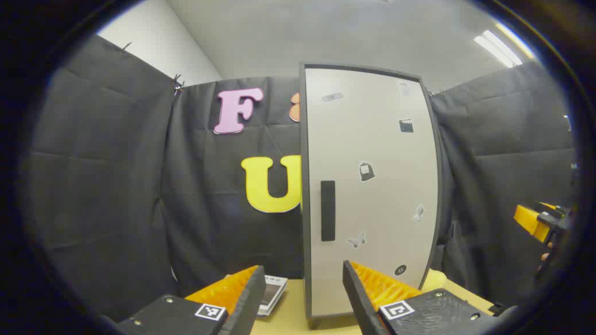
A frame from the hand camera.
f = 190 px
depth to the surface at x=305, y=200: 420 mm.
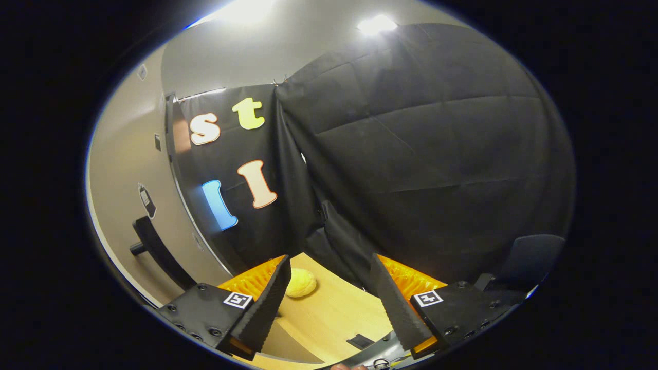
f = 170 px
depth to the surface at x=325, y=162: 889 mm.
